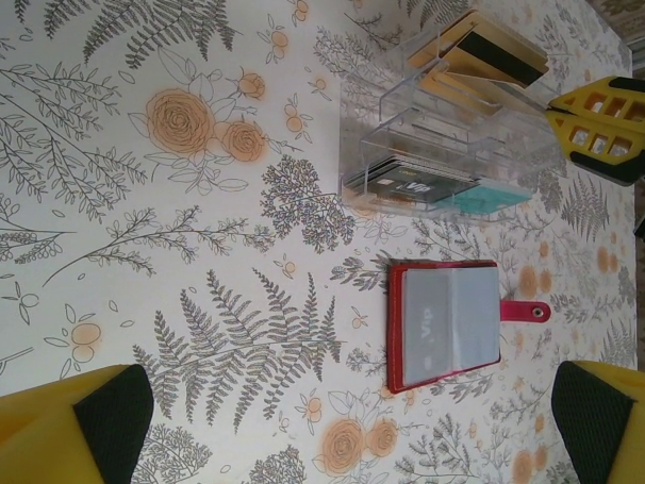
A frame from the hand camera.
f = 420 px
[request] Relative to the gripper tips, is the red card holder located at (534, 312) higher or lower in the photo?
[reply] Higher.
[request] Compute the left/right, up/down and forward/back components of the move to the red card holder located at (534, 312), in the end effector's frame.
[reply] 19.6 centimeters right, then 19.1 centimeters down, then 27.9 centimeters forward.
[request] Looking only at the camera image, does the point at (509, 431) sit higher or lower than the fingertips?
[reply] Lower.
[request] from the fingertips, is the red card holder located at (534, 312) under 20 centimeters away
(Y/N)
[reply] N.
